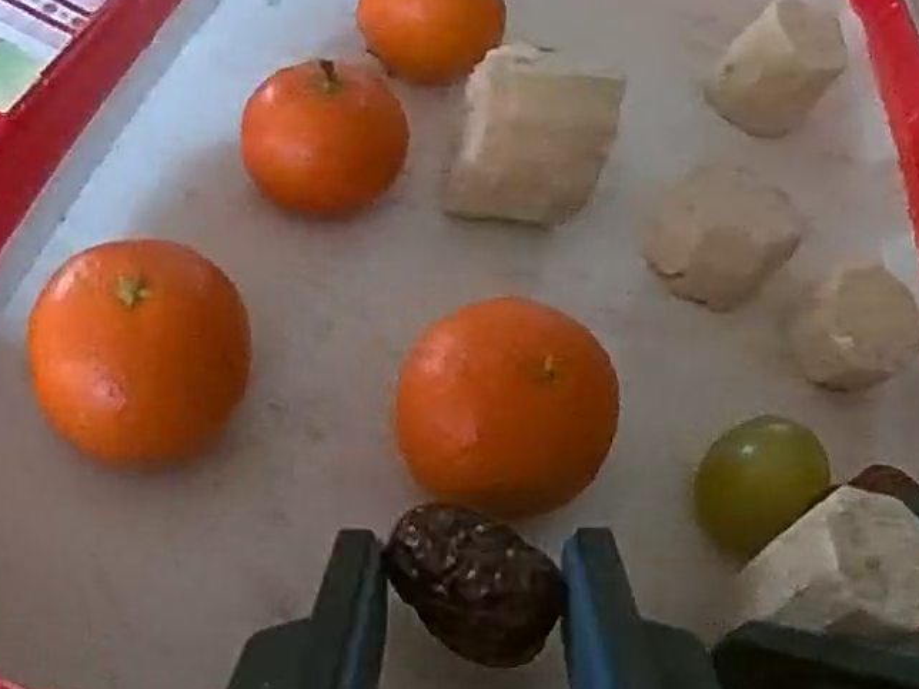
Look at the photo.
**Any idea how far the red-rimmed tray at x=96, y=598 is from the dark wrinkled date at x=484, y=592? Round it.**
0.06 m

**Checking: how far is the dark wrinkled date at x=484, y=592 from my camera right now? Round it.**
0.11 m

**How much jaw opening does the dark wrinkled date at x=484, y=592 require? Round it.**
0.02 m

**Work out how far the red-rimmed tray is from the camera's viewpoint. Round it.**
0.12 m

